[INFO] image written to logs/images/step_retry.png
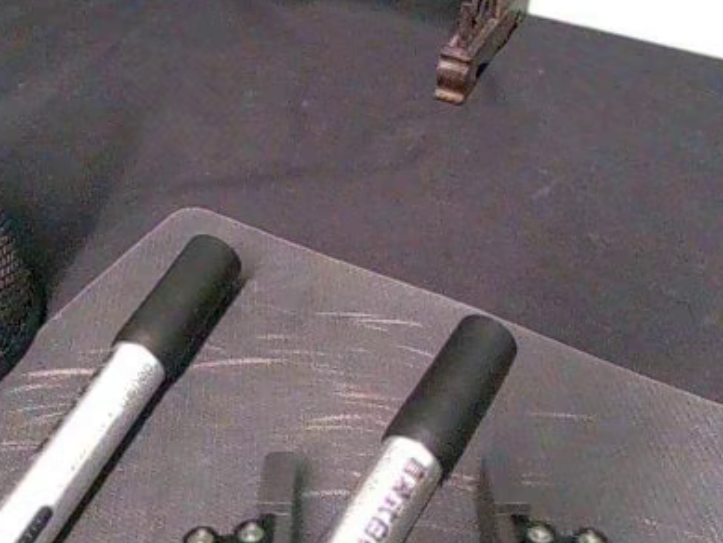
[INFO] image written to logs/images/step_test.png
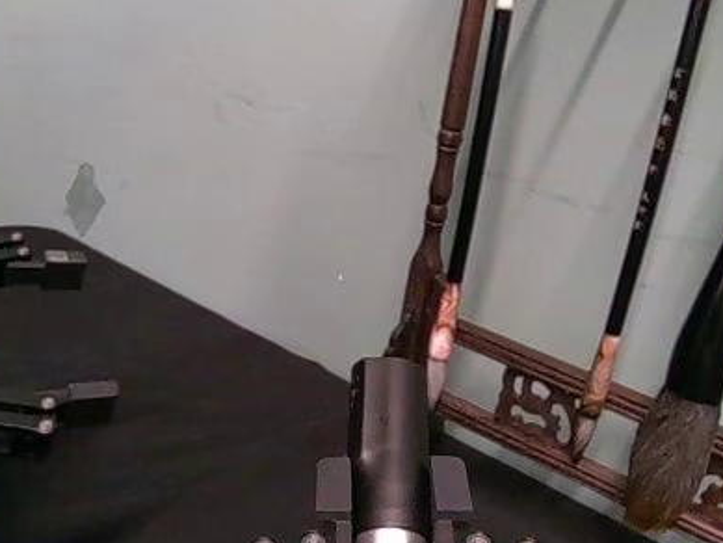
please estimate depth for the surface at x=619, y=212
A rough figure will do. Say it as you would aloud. Thirty-nine centimetres.
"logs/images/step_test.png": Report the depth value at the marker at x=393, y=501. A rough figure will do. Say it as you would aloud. Fifteen centimetres.
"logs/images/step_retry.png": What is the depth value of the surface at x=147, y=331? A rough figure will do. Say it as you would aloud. Twenty centimetres.
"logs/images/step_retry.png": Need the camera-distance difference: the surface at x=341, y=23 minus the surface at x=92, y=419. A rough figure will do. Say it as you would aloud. Nineteen centimetres.
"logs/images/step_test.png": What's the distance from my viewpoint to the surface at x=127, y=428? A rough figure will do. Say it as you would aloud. Forty-five centimetres.
